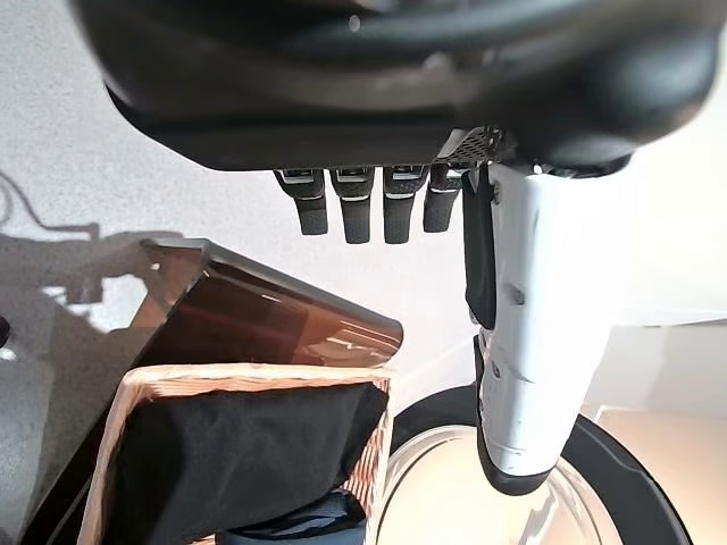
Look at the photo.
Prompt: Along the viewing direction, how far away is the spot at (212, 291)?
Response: 0.304 metres

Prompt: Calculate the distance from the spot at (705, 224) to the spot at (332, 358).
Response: 1.241 metres

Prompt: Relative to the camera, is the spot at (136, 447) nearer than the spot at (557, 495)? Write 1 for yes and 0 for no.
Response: 1

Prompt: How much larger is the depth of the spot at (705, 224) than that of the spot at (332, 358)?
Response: 0.629 metres

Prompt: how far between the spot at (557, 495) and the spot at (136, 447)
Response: 0.364 metres

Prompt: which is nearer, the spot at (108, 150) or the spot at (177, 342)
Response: The spot at (177, 342)

